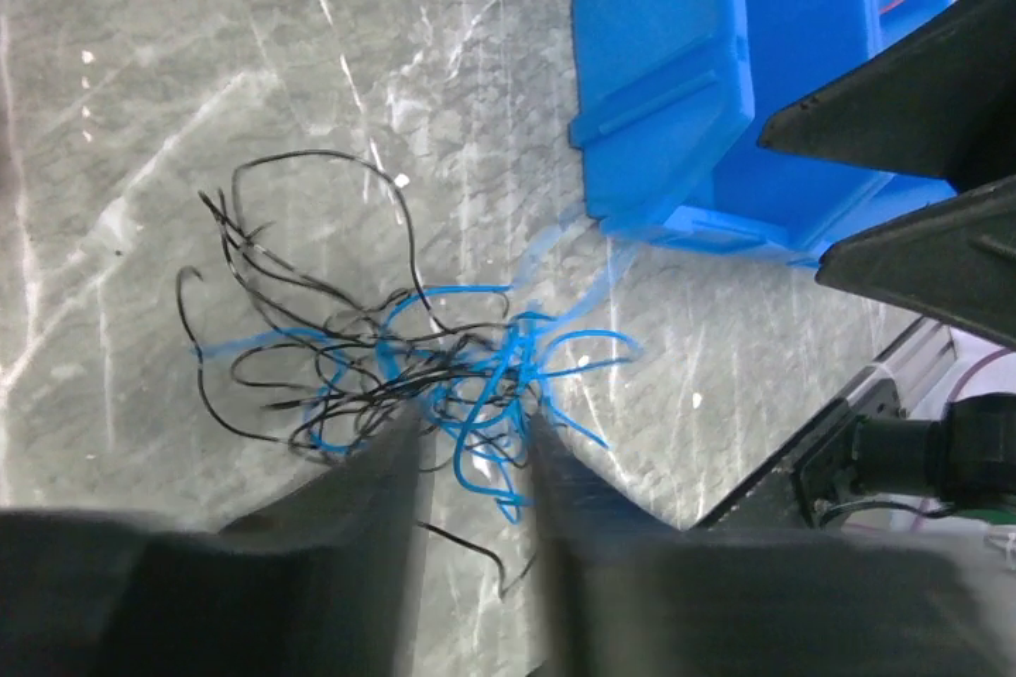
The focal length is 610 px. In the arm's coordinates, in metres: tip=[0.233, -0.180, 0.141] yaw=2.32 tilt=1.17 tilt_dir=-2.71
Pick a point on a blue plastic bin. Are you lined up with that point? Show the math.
Blue plastic bin: at (694, 66)
Spot straight below the gripper: (300, 425)
Error right in the picture ≈ 0.140 m
Error up in the picture ≈ 0.169 m
Picture right, in the arm's axes = (cos(yaw), sin(yaw)) = (cos(2.32), sin(2.32)) = (-0.681, 0.732)
Picture up, in the arm's axes = (-sin(yaw), cos(yaw)) = (-0.732, -0.681)
Move = error right · picture right + error up · picture up = 0.140 · (-0.681, 0.732) + 0.169 · (-0.732, -0.681) = (-0.219, -0.013) m
New position = tip + move = (0.233, -0.180) + (-0.219, -0.013) = (0.014, -0.193) m
Length of the move = √((-0.219)² + (-0.013)²) = 0.219 m
Lined up (within 0.02 m)? 0.219 ≥ 0.02, so no
